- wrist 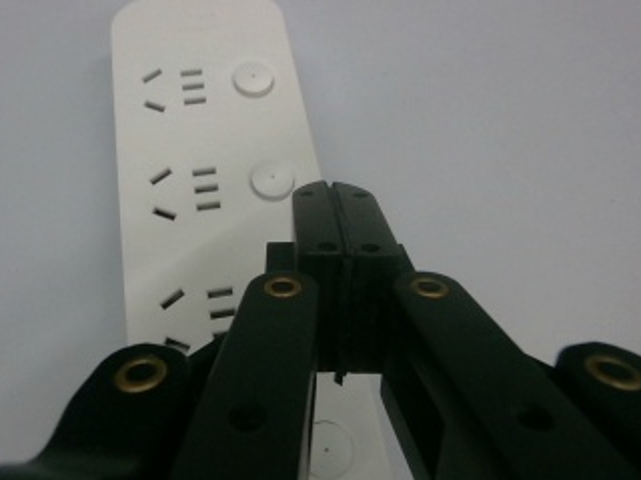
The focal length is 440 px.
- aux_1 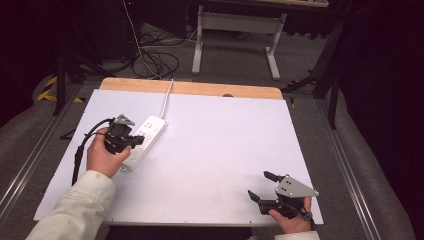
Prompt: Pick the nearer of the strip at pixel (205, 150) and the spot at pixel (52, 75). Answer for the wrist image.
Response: strip at pixel (205, 150)

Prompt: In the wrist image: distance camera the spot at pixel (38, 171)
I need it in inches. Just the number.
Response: 7

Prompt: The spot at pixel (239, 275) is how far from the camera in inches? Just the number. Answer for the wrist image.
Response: 5

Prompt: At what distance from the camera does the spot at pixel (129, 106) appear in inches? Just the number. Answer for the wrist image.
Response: 6

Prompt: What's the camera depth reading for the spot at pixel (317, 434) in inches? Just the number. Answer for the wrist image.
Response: 5

